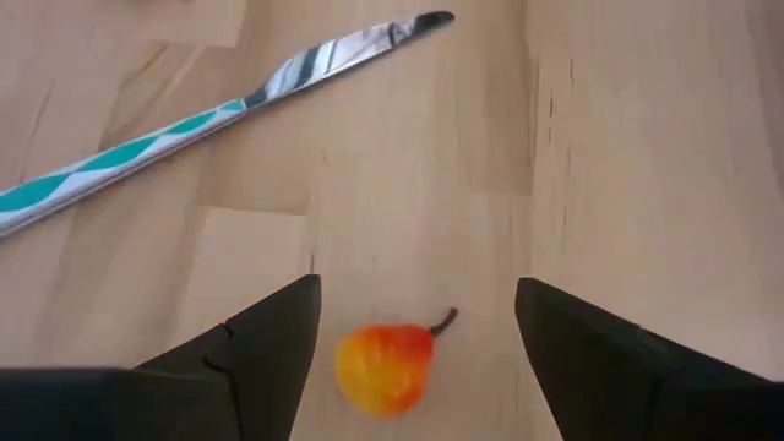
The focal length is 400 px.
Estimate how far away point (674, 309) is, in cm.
15.8
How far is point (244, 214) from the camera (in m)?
0.163
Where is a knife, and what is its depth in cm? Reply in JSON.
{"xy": [47, 194], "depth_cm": 15.3}
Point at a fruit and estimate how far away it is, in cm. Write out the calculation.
Location: (385, 353)
Endpoints: (392, 324), (410, 407)
Size in pixels = √((410 − 392)² + (407 − 324)²) = 85 px
Actual size ≈ 2.6 cm
Distance from the camera = focal length × actual size ÷ size in pixels = 400 × 2.6 ÷ 85 = 12.2 cm
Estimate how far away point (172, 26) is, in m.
0.189
